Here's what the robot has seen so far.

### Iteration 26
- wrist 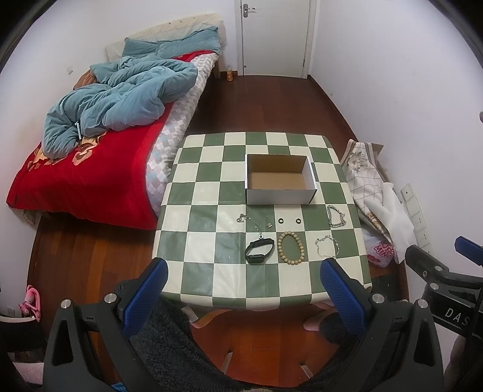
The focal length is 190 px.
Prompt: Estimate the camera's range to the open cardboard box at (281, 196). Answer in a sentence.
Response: From the lens, the open cardboard box at (281, 196) is about 47.3cm away.

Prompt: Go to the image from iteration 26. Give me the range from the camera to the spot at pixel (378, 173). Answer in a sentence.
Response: The spot at pixel (378, 173) lies at roughly 86.8cm from the camera.


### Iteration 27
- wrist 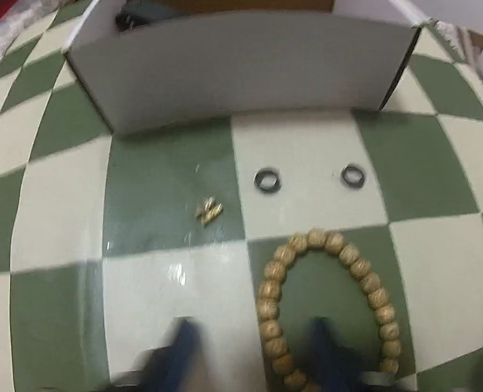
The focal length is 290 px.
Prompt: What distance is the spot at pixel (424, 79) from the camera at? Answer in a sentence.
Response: The camera is separated from the spot at pixel (424, 79) by 19.7cm.


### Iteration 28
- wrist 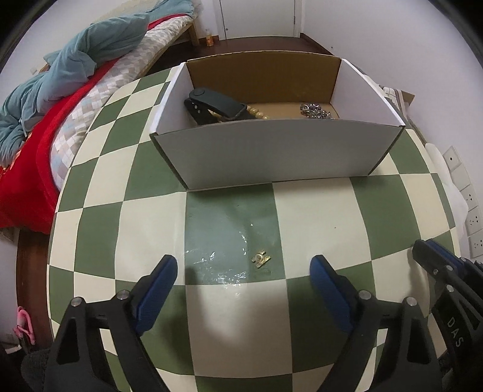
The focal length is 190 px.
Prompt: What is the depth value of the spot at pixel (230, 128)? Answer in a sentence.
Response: The distance between the lens and the spot at pixel (230, 128) is 10.1cm.

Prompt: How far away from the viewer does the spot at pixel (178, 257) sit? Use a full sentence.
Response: The camera's distance to the spot at pixel (178, 257) comes out to 14.0cm.

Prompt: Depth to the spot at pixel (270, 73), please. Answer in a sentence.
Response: The spot at pixel (270, 73) has a depth from the camera of 16.8cm.

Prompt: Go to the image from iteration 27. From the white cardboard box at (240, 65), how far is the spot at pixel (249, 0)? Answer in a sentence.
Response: A straight line from the white cardboard box at (240, 65) to the spot at pixel (249, 0) would be 12.1cm long.

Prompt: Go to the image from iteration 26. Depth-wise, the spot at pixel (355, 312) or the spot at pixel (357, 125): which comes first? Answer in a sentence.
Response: Of the spot at pixel (355, 312) and the spot at pixel (357, 125), the one in front from the camera's view is the spot at pixel (355, 312).


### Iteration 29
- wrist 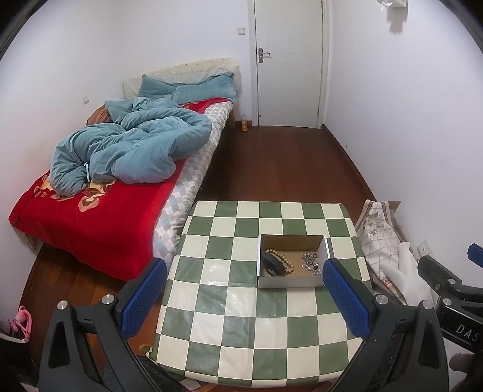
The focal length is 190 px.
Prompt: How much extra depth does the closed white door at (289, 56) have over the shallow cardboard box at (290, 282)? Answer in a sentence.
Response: In this image, the closed white door at (289, 56) is behind the shallow cardboard box at (290, 282) by roughly 133.9cm.

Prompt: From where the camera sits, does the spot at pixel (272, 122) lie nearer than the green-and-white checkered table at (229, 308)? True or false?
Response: false

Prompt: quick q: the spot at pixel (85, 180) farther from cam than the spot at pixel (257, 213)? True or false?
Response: true

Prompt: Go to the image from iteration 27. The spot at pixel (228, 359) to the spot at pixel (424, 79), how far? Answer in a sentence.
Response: The spot at pixel (424, 79) lies at a distance from the spot at pixel (228, 359) of about 25.5cm.

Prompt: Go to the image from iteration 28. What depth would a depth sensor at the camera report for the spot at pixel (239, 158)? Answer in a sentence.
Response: The spot at pixel (239, 158) has a depth from the camera of 12.7cm.

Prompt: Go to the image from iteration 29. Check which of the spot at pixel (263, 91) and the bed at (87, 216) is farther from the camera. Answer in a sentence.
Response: Between the spot at pixel (263, 91) and the bed at (87, 216), the more distant from the lens is the spot at pixel (263, 91).

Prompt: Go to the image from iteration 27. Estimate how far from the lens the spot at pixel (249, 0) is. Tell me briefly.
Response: The spot at pixel (249, 0) sits 20.7cm from the camera.

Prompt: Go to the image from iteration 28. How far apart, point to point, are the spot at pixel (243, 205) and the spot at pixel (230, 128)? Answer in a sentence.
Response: The segment joining the spot at pixel (243, 205) and the spot at pixel (230, 128) has a length of 7.0cm.

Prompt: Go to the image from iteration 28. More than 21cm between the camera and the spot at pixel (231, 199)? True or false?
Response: false

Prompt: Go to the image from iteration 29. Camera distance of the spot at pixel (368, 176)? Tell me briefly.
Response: The depth of the spot at pixel (368, 176) is 128.8cm.

